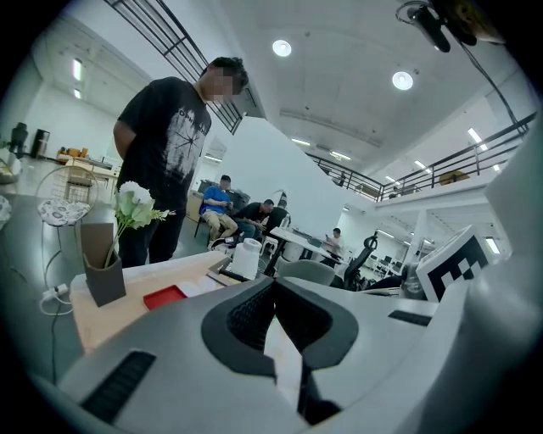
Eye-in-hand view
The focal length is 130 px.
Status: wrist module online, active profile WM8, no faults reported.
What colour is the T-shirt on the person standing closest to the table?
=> Black with a pale print
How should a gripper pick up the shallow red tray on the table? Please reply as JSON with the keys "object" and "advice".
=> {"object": "red tray", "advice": "Grip it gently by the rim and keep it level while lifting."}
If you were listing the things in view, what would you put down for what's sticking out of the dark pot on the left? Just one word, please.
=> Flowers
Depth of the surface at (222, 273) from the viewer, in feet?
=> 1.4 ft.
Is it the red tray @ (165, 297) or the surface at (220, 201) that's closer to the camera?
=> The red tray @ (165, 297), I think.
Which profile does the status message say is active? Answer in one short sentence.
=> The active profile is WM8.
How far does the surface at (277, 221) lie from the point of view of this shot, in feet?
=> 8.7 ft, roughly.
